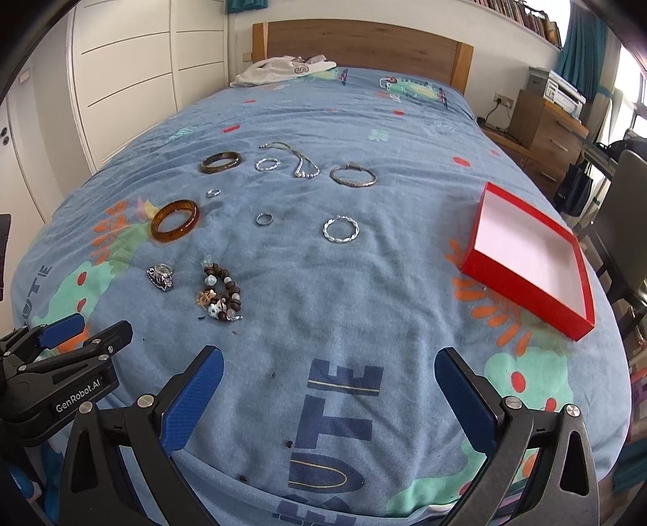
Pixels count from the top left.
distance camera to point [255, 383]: 17.8 cm
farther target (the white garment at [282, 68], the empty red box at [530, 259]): the white garment
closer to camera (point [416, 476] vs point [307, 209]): point [416, 476]
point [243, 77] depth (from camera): 106.4 cm
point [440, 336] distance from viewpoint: 20.6 cm
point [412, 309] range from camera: 21.9 cm
